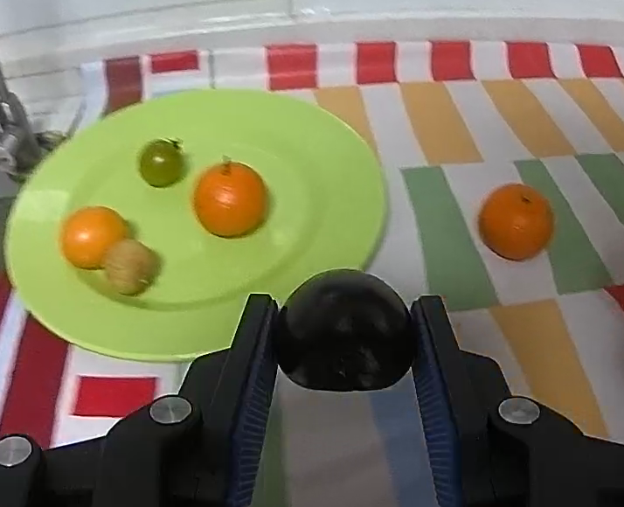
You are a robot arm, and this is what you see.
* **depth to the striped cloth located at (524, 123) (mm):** 365
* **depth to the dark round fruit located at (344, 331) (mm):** 108
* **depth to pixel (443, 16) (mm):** 407
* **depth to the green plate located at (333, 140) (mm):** 327
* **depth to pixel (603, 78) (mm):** 412
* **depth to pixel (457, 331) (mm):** 248
